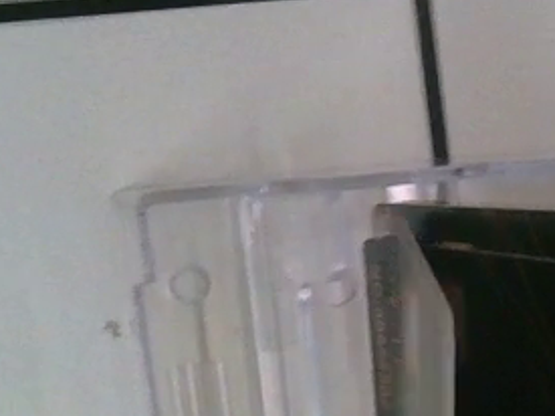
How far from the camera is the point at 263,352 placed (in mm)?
157

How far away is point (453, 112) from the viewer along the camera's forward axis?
0.16m

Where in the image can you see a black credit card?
(525, 378)

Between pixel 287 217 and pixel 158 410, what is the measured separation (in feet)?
0.15

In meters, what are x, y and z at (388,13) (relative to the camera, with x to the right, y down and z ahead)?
(0.022, -0.038, 0.159)

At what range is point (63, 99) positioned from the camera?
0.496ft

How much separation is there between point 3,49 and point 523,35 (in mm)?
99

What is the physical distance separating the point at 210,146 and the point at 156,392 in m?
0.05

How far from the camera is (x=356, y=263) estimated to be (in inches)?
6.25

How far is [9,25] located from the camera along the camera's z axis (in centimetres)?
15.0

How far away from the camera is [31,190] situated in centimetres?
15.1

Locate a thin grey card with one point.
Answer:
(406, 400)

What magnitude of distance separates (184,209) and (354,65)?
4.3 cm

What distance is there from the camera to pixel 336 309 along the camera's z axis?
158mm

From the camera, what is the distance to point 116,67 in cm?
15.2

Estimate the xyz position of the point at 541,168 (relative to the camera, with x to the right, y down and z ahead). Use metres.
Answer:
(0.056, -0.009, 0.165)
